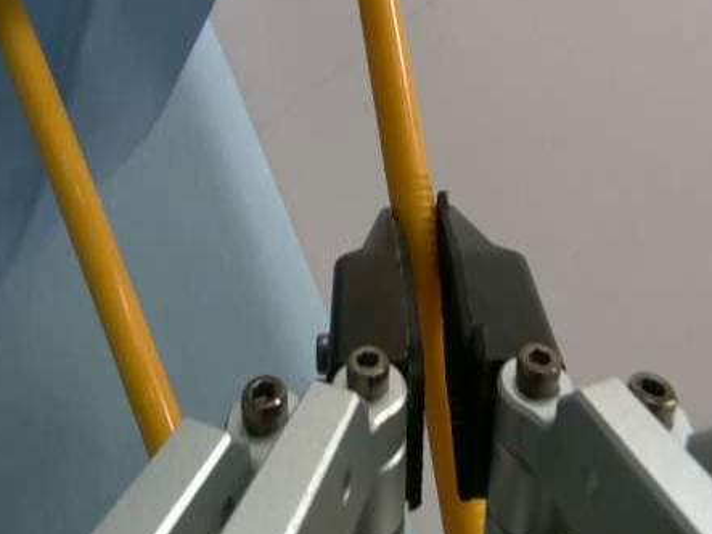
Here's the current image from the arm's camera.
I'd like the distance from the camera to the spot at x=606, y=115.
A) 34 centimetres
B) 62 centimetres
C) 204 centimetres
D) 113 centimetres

B

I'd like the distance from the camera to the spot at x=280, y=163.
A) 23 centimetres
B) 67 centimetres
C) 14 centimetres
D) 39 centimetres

B

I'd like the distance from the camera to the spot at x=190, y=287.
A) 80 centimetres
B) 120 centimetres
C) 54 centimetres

C

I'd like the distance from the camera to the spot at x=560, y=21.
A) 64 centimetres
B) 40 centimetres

A

